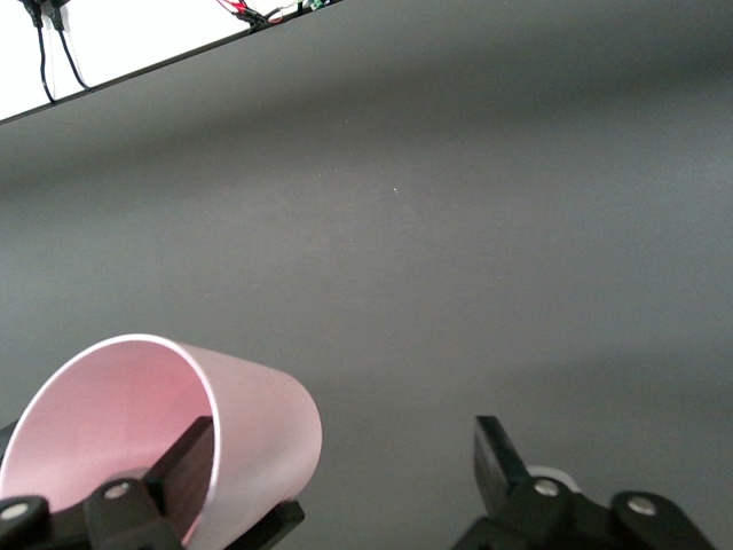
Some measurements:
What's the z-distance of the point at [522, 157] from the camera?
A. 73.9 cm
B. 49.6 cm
B. 49.6 cm
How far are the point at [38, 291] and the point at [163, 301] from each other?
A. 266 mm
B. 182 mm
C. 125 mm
A. 266 mm
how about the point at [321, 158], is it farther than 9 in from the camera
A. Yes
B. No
A. Yes
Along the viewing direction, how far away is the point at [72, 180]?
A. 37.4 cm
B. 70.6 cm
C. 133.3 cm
B. 70.6 cm
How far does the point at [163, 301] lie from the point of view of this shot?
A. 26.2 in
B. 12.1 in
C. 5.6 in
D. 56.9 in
A. 26.2 in
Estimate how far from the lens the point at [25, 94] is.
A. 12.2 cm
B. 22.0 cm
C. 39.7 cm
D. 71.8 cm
D. 71.8 cm
